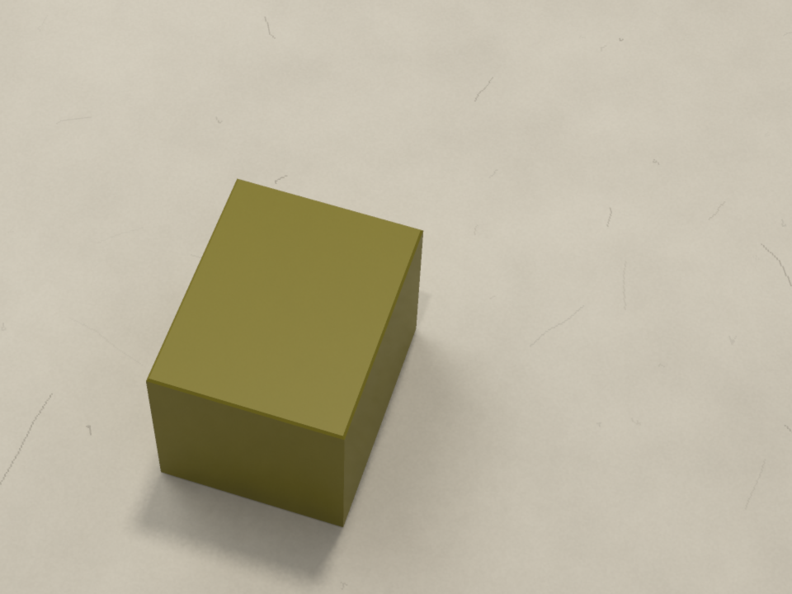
Estimate how far point (220,275) lies from point (560,568) in the physical scene. (Unit: centimeters) A rough figure will do. Number only. Answer: 10
dist the block at (286,351) to point (619,446), in centimeters? A rough figure will do. Number only. Answer: 9
How far is it from point (114,134) over to point (299,238), in centimeters? A rough figure will do. Number only. Answer: 9
Check: point (299,238) nearer than 60 cm to camera? Answer: Yes
